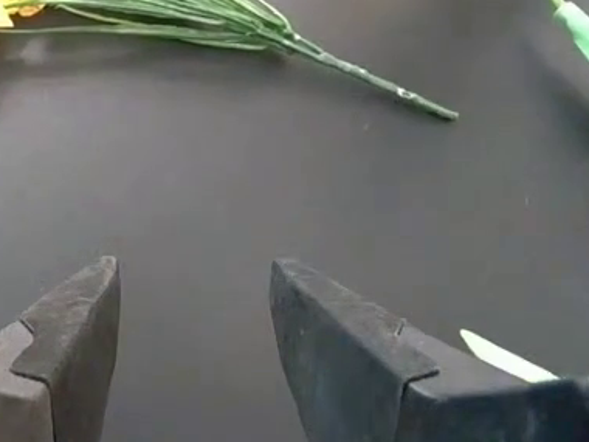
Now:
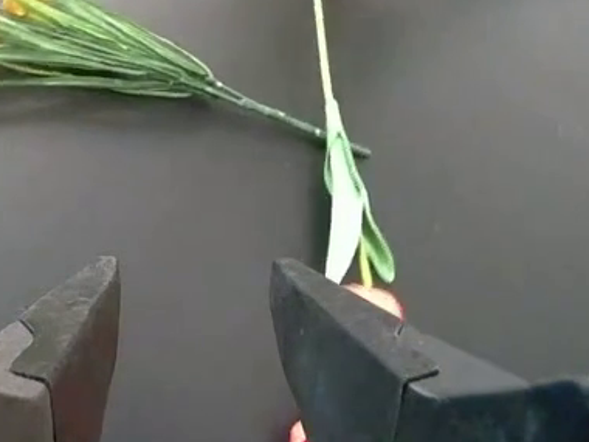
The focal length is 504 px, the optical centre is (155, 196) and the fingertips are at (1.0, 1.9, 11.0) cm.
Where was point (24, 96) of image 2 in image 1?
[94, 44]
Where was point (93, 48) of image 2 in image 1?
out of view
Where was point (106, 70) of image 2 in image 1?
[179, 18]
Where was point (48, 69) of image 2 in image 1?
[120, 16]
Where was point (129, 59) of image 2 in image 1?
[204, 7]
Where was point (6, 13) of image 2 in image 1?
out of view
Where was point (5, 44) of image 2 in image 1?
out of view
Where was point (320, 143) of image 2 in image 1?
[401, 104]
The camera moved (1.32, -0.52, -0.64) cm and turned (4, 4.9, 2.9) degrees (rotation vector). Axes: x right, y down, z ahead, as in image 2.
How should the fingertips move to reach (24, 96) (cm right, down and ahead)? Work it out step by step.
Match in image 1: (94, 44)
Lens distortion: small
Corrected for the turn = (94, 44) rotated by (-4, -4.9, -2.9) degrees = (44, 84)
Parallax in x = 44 - 24 = 20 px
Pixels from centre = 44 - 155 = -111 px
Depth = (focal length * move right - pixels from centre * move ahead) / parallax = (504 * 1.32 - (-111) * (-0.64)) / 20 = (665.28 - 71.04) / 20 = 594.24 / 20 = 29.7 cm
Right of the camera = (x - centre x) * depth / focal length = (24 - 155) * 29.7 / 504 = -7.7 cm
Down from the camera = (y - centre y) * depth / focal length = (96 - 196) * 29.7 / 504 = -5.9 cm
From the fingertips = (right, down, depth) - fingertips = (-7.7, -5.9, 29.7) - (1.0, 1.9, 11.0) = (-8.7, -7.8, 18.7) cm
Is that point where the fingertips would close? no
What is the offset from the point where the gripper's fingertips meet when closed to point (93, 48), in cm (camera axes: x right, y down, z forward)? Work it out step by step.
Match in image 1: out of view, so can't triangulate
Estimated depth: about 28.5 cm
Right of the camera = (x - centre x) * depth / focal length = (93 - 155) * 28.5 / 504 = -3.5 cm
Down from the camera = (y - centre y) * depth / focal length = (48 - 196) * 28.5 / 504 = -8.4 cm
From the fingertips = (right, down, depth) - fingertips = (-3.5, -8.4, 28.5) - (1.0, 1.9, 11.0) = (-4.5, -10.3, 17.5) cm
Is that point where the fingertips would close? no
